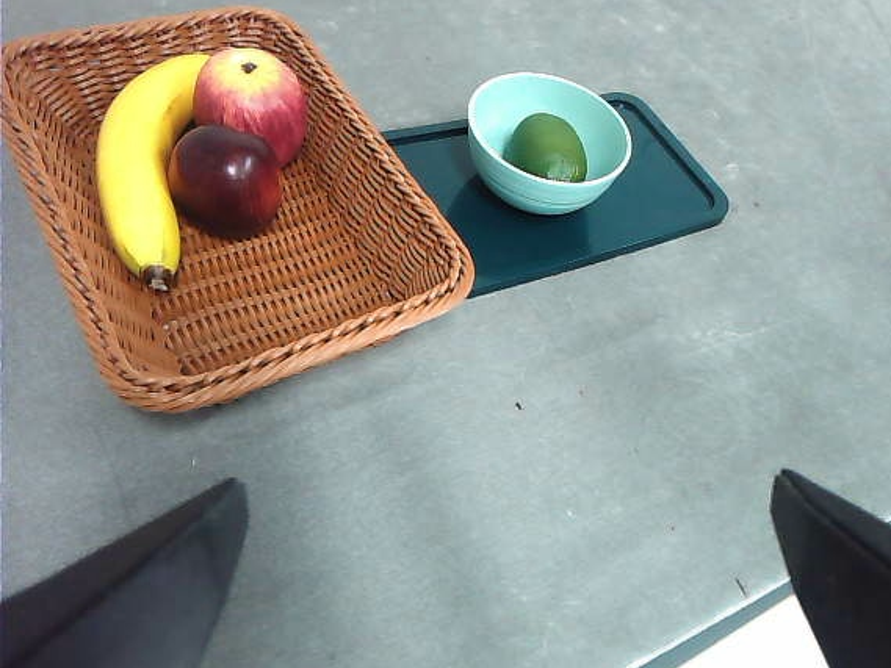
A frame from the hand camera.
fingertip-to-woven wicker basket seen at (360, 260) distance:
0.356 meters
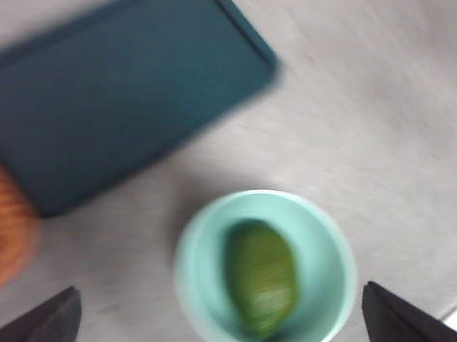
fingertip-to-bowl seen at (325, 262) distance:
0.222 meters
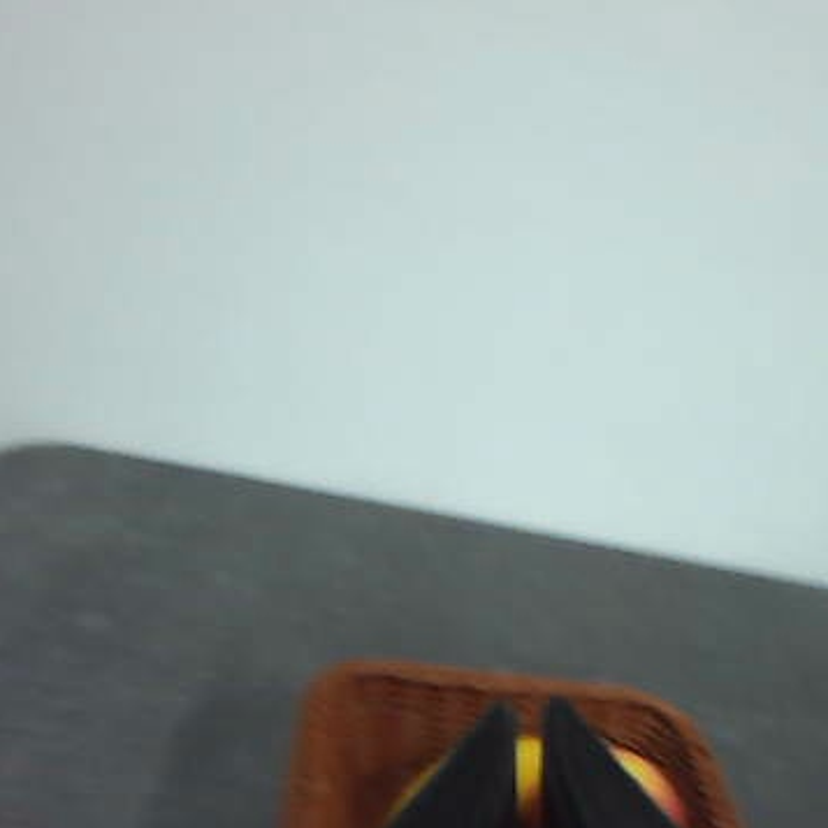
fingertip-to-brown wicker basket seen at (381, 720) distance:
0.387 meters
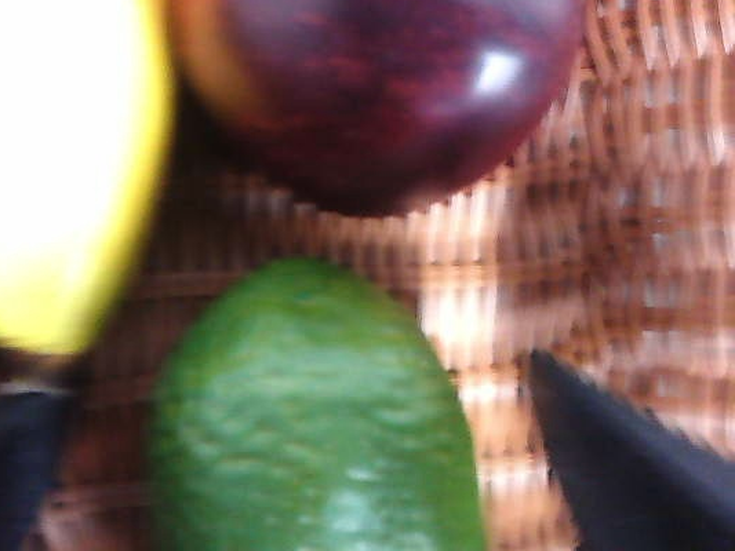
fingertip-to-dark maroon fruit seen at (378, 40) distance:
0.068 meters
